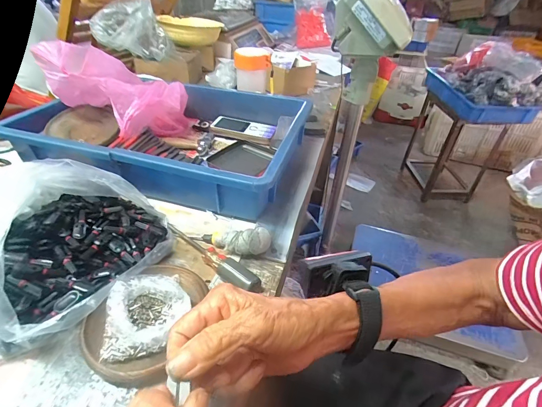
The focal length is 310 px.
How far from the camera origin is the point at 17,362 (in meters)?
0.27

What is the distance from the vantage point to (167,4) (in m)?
1.18

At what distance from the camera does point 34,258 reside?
1.049 ft

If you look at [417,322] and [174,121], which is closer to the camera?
[417,322]

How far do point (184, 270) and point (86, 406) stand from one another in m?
0.14

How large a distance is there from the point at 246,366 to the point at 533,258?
0.24 metres

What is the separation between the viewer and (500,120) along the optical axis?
1.16 m

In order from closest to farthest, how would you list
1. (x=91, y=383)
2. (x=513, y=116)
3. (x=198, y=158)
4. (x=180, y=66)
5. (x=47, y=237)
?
1. (x=91, y=383)
2. (x=47, y=237)
3. (x=198, y=158)
4. (x=180, y=66)
5. (x=513, y=116)

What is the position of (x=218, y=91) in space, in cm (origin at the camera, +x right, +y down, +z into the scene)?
(-10.3, -21.7, 60.9)

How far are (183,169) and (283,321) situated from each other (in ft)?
0.81

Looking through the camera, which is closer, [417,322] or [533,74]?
[417,322]

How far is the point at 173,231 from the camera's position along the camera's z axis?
0.40 metres

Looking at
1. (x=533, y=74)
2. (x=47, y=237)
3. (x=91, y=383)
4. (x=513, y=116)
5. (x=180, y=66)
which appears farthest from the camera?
(x=513, y=116)

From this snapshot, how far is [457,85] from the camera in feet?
4.02

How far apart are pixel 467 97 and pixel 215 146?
3.435 feet

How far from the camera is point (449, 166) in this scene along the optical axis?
5.579 feet

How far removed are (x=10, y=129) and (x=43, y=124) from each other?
0.05 m

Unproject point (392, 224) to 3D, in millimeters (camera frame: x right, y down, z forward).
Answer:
(552, 97, 1420)

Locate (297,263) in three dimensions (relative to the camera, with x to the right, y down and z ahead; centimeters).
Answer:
(9.2, 20.6, 108.0)

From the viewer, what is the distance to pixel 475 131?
1.62 m

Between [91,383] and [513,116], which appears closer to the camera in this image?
[91,383]

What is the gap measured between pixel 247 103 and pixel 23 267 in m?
0.45

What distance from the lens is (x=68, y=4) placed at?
830 mm
